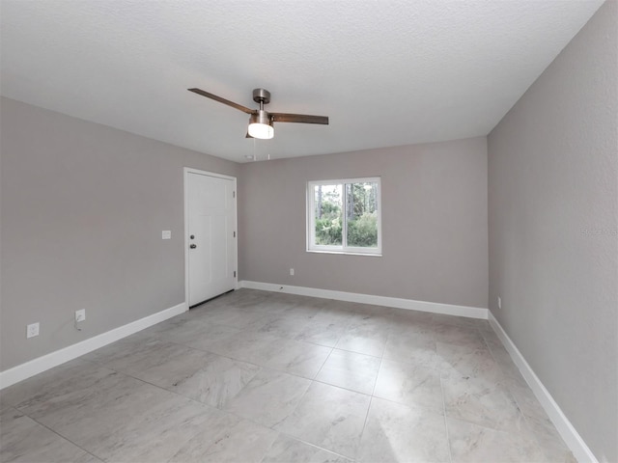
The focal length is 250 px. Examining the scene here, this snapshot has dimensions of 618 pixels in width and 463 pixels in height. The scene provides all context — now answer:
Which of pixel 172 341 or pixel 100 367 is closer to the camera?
pixel 100 367

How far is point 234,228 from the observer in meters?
4.65

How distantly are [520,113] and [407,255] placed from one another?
6.75 feet

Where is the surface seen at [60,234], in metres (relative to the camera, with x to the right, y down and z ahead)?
(-2.43, 0.03, 2.42)

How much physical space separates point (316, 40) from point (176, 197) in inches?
116

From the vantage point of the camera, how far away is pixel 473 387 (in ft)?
6.51

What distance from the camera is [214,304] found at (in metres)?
3.96

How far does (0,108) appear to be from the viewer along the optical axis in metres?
2.05

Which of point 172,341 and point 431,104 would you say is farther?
point 172,341

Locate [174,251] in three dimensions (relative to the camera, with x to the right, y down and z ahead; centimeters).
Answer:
(-194, 28, 355)

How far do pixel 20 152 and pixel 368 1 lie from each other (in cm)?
300

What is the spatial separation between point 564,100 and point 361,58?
50.9 inches

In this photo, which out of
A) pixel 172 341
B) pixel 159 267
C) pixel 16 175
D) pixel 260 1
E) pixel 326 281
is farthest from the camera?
pixel 326 281

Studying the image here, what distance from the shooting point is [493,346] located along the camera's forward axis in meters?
2.57

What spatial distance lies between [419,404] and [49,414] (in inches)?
105

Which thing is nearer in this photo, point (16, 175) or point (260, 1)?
point (260, 1)

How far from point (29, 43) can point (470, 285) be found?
4.65 meters

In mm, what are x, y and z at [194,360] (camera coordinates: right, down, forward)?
(-1123, 1265, 2426)

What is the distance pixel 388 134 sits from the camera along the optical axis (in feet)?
10.2

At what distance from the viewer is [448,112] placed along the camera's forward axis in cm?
247

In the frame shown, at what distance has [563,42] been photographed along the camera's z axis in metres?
1.49

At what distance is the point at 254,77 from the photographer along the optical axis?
183 cm

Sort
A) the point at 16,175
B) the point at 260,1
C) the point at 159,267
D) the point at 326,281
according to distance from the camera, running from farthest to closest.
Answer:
the point at 326,281 → the point at 159,267 → the point at 16,175 → the point at 260,1
